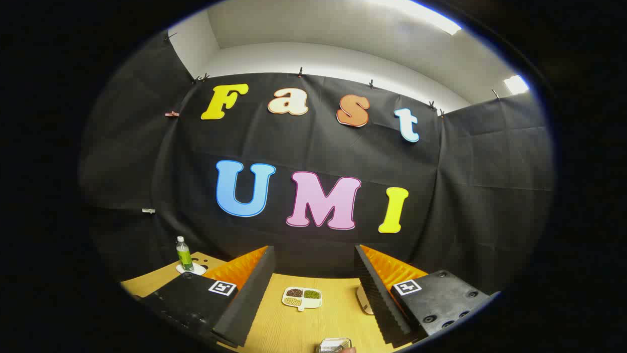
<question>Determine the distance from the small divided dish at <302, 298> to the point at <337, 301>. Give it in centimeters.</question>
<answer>14.1</answer>
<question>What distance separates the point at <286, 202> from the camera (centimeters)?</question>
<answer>75.7</answer>
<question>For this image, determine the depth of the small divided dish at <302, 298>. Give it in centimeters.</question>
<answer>47.9</answer>
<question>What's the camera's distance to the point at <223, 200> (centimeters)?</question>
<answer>74.9</answer>
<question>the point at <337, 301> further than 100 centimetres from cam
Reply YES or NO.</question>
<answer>NO</answer>
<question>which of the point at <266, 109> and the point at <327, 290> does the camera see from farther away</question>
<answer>point at <266, 109></answer>
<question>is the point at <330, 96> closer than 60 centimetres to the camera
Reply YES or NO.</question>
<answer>NO</answer>
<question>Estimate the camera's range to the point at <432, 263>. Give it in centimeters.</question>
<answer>65.7</answer>
